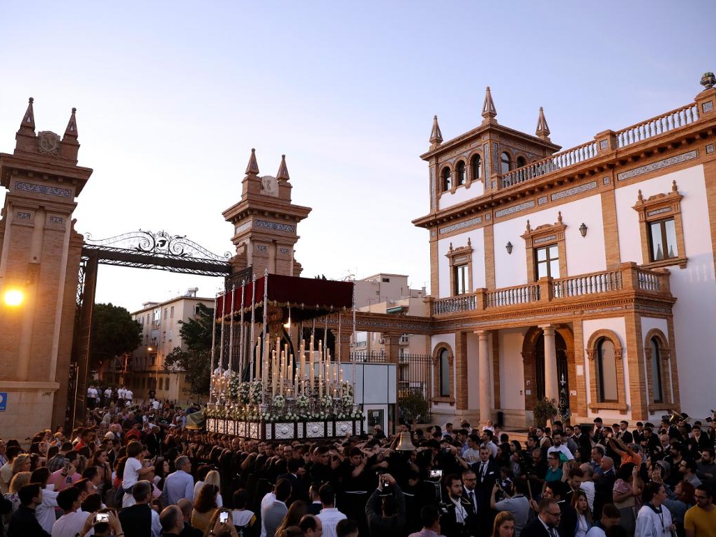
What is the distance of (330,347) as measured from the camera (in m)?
25.1

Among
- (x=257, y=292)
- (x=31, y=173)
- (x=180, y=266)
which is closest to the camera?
(x=257, y=292)

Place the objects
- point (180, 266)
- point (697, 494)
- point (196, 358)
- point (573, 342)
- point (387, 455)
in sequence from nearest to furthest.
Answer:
point (697, 494) < point (387, 455) < point (180, 266) < point (573, 342) < point (196, 358)

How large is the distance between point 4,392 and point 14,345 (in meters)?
1.20

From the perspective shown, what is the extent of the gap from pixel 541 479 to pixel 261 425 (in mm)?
5279

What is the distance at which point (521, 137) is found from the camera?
27042 millimetres

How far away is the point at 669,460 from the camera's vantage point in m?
9.51

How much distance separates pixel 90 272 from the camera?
682 inches

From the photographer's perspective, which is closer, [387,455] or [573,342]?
[387,455]

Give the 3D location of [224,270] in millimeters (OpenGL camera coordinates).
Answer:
(-4366, -80, -19483)

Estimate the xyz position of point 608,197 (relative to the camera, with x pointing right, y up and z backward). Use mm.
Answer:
(9054, 2577, -21664)

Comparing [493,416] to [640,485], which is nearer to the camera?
[640,485]

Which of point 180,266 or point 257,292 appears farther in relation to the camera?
point 180,266

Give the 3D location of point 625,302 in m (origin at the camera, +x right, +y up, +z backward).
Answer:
(8.37, -1.06, -18.83)

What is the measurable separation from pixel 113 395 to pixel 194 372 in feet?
17.9

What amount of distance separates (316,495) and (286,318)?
9.85 m

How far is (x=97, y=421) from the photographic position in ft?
62.0

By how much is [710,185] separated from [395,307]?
26.4m

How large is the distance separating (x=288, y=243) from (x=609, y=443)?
12.8 metres

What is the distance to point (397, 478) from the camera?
765 centimetres

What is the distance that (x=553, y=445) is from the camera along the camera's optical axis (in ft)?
34.7

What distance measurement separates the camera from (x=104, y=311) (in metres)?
52.7

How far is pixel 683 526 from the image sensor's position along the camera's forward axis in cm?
641
